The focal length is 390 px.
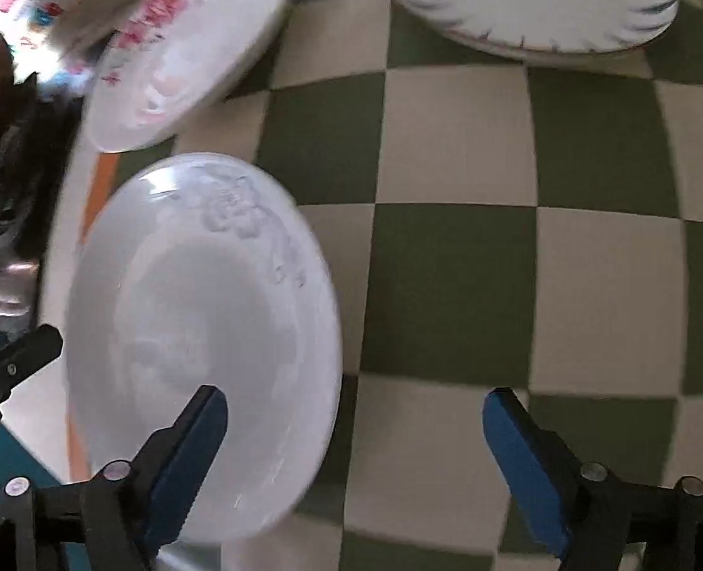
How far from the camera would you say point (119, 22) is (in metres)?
0.331

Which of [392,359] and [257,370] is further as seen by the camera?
[257,370]

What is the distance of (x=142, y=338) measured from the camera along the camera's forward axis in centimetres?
22.3

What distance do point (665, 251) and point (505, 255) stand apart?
0.257 ft

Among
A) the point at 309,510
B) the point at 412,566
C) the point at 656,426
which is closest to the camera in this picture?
the point at 656,426

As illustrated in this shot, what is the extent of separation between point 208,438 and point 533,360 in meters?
0.127

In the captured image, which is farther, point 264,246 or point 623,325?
point 264,246

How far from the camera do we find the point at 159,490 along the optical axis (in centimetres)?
6.6

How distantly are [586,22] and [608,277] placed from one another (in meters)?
0.149

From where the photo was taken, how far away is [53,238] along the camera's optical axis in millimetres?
292

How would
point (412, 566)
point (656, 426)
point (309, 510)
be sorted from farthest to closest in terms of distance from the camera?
point (309, 510) > point (412, 566) > point (656, 426)

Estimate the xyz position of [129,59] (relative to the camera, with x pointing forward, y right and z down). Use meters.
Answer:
(0.267, -0.202, -0.204)

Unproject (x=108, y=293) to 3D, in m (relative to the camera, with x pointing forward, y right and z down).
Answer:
(0.225, -0.164, 0.006)

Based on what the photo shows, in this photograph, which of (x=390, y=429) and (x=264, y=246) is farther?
(x=264, y=246)

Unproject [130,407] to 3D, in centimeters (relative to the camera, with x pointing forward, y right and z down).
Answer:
(21.3, -14.3, 7.8)

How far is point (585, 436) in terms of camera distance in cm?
13.5

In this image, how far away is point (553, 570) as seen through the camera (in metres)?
0.127

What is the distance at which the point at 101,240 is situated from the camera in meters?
0.217

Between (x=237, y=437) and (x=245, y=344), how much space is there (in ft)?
0.165

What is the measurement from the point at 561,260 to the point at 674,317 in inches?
2.43

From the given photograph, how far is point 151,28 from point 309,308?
31.4cm

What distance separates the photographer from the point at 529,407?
5.73 inches

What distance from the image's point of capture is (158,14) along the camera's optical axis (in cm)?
26.1
